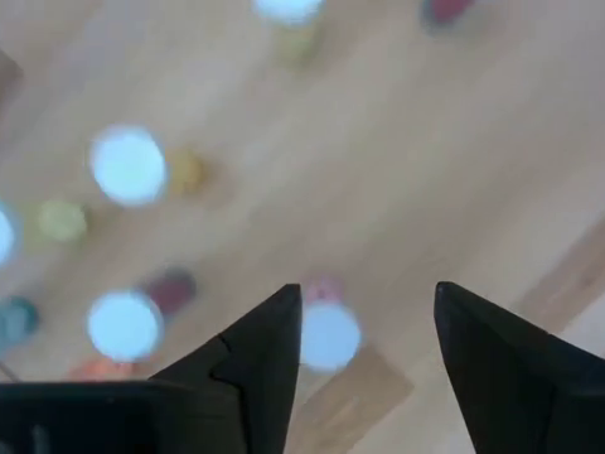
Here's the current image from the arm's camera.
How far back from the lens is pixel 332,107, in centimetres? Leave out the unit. 20.9
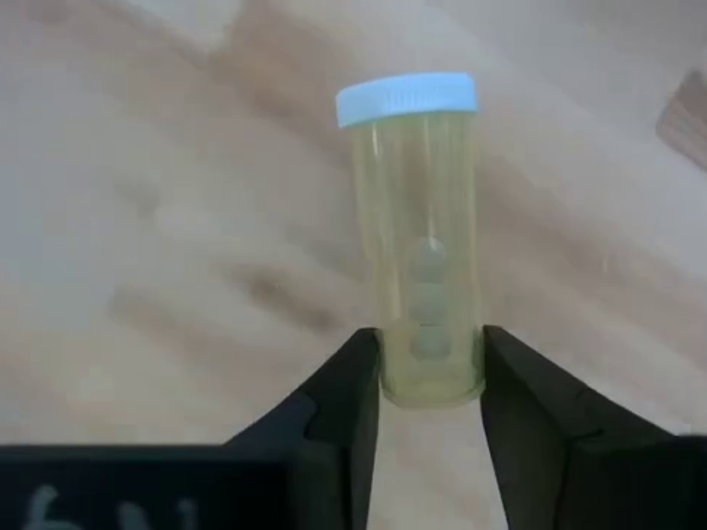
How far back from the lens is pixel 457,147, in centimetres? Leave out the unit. 9.9
